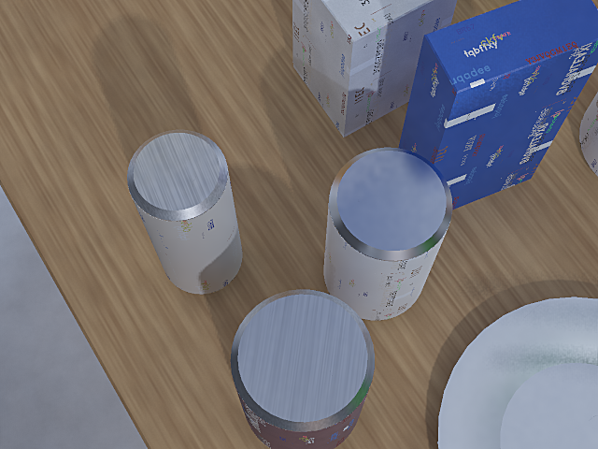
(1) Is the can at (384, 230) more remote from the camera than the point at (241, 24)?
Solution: No.
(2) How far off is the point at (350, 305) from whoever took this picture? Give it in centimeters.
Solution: 54.5 cm.
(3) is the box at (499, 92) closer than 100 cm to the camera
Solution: Yes.
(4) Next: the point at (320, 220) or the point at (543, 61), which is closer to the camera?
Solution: The point at (543, 61).
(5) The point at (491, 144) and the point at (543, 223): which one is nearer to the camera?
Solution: The point at (491, 144).
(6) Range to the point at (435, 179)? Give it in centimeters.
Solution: 46.8 cm.
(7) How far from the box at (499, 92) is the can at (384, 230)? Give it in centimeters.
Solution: 9.2 cm.
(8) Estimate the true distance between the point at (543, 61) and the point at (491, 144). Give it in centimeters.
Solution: 8.3 cm.
